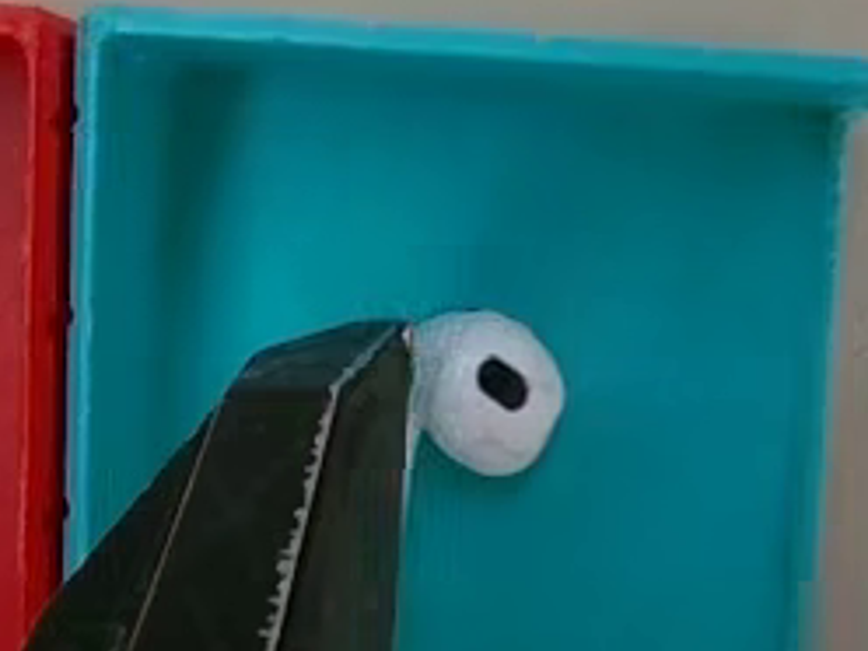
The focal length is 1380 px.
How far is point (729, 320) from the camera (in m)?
0.141
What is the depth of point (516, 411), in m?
0.135
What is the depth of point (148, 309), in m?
0.132
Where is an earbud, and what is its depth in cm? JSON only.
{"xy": [484, 379], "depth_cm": 13.8}
